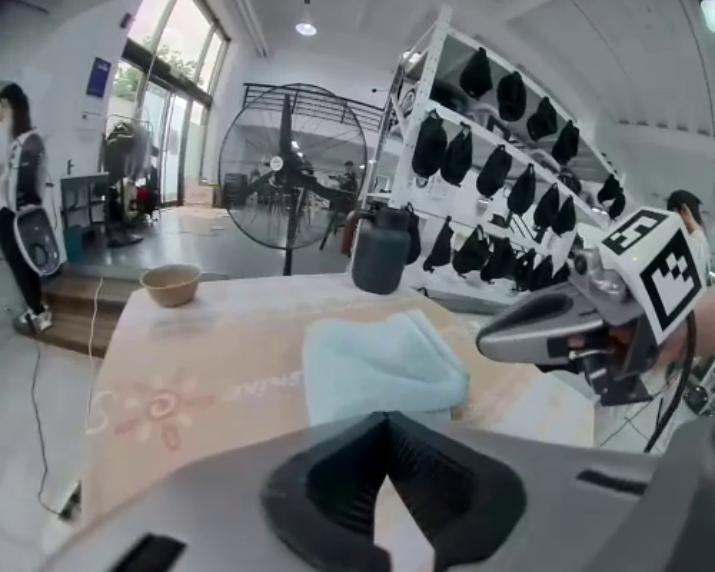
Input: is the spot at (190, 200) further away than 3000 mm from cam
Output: Yep
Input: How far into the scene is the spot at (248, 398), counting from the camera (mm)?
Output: Depth: 222 mm.
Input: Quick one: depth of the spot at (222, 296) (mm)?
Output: I'd say 415 mm.
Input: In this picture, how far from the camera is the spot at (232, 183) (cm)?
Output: Roughly 102.5 cm.
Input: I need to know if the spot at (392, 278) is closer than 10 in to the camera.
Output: Nope
